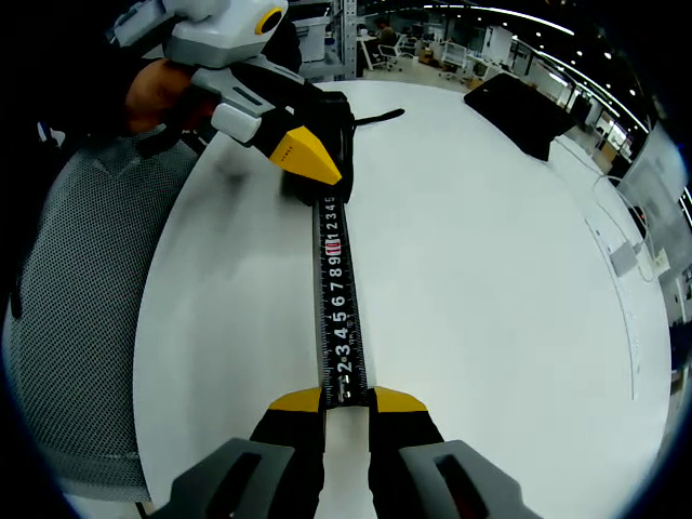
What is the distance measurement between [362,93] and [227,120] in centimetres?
35.3

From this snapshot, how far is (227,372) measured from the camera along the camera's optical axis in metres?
0.130

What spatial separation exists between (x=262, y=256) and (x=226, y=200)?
0.300ft

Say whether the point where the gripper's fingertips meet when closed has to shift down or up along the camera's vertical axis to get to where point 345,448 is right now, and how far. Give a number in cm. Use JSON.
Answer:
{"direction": "down", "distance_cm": 4.3}

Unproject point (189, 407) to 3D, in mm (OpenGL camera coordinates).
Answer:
(-115, -96, -115)

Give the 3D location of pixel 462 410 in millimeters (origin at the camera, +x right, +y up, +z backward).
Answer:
(74, -89, -117)

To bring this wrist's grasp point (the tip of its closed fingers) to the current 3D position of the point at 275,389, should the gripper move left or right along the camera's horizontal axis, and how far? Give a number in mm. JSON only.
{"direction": "left", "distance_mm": 50}

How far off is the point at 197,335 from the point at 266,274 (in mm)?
74

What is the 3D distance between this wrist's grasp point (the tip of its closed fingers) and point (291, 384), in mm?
41

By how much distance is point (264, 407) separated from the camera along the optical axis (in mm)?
121

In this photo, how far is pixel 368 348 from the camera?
0.139 metres

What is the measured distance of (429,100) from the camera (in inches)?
12.92

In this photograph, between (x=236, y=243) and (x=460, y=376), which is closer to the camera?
(x=460, y=376)

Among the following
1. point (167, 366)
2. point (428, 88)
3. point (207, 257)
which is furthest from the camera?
point (428, 88)

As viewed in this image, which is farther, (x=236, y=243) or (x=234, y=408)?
(x=236, y=243)

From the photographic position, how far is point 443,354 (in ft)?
0.445

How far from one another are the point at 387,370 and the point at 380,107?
374 mm

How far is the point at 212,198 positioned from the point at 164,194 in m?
0.093

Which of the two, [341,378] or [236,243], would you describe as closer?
[341,378]

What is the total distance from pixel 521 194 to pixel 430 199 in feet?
0.445

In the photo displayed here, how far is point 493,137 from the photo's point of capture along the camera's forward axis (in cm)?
26.7

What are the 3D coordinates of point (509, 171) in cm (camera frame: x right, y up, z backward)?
(21.4, 13.7, -22.6)

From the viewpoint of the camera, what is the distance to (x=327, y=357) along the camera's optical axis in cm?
11.3

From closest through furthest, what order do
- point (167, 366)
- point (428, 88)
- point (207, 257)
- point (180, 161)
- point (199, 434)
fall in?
point (199, 434)
point (167, 366)
point (207, 257)
point (180, 161)
point (428, 88)

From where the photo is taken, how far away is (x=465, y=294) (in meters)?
0.154

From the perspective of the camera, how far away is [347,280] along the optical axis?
0.441 feet

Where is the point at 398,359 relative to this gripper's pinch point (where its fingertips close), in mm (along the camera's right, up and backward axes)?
(27, 8, -10)
